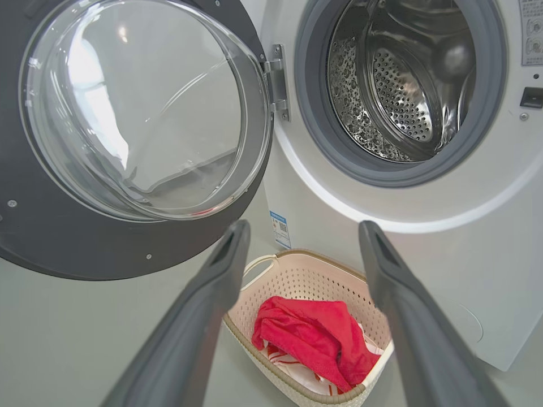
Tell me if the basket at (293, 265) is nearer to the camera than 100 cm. yes
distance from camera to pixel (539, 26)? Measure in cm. About 26.1 cm from the camera.
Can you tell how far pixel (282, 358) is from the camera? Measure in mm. I'd say 479 mm.
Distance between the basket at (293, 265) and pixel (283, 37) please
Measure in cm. Close to 44.1 cm.
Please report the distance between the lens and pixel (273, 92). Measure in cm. Maybe 53.5 cm.
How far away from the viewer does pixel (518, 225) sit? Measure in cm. It's 32.8 cm away.
